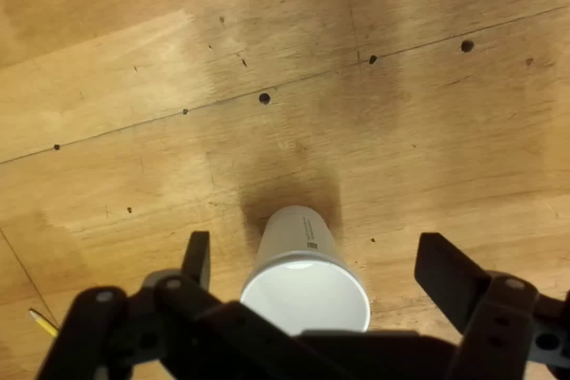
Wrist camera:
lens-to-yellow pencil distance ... 441 mm
